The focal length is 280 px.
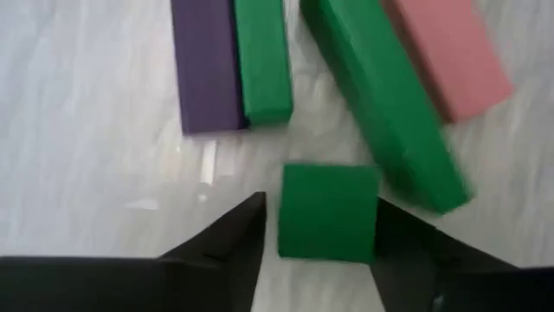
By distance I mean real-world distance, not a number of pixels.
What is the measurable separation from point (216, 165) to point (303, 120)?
0.040 metres

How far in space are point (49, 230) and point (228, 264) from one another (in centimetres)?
9.8

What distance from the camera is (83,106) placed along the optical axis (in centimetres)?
11.3

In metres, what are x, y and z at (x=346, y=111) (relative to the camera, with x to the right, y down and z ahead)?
(0.028, -0.020, 0.115)

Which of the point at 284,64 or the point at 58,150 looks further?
the point at 58,150

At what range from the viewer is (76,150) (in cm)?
11.3

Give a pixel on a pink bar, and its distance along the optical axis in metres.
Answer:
(450,56), 0.100 metres

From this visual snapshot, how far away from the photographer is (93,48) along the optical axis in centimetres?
11.4

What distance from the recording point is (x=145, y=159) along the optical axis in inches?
4.47

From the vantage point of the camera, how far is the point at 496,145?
117mm

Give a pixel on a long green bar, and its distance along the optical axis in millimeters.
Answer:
(380, 113), 86 millimeters

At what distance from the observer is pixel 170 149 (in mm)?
114

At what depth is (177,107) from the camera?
114 mm

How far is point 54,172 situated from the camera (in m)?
0.113

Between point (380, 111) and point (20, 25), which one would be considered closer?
point (380, 111)

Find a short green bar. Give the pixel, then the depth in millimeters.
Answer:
(262, 60), 89 millimeters

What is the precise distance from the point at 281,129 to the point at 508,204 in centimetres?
10.1

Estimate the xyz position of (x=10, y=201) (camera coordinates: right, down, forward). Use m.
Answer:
(-0.109, 0.017, 0.113)

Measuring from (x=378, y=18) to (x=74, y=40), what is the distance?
0.118 metres

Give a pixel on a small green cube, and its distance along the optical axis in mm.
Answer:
(327, 212), 75 mm

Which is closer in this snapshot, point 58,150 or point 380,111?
point 380,111

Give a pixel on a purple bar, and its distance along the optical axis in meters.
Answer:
[206,64], 0.099 meters
